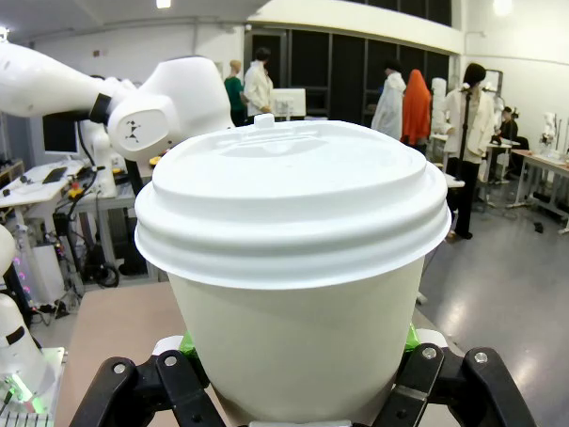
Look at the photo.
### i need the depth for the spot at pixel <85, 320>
0.70 m

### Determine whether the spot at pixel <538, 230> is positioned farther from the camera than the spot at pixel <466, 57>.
no

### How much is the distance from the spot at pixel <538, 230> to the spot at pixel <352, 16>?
5.17 m

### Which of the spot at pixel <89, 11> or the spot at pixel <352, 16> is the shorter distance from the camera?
the spot at pixel <89, 11>

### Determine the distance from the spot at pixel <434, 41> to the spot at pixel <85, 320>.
8.18 m

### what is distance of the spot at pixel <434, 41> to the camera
6.59 m

